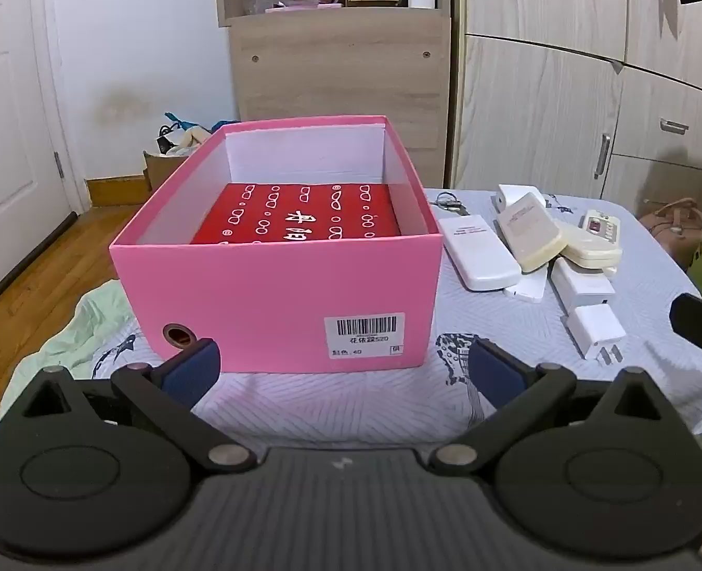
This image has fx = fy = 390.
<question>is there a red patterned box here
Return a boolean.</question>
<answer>true</answer>
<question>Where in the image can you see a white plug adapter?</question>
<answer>(597,332)</answer>
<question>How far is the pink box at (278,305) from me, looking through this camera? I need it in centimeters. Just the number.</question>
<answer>24.0</answer>
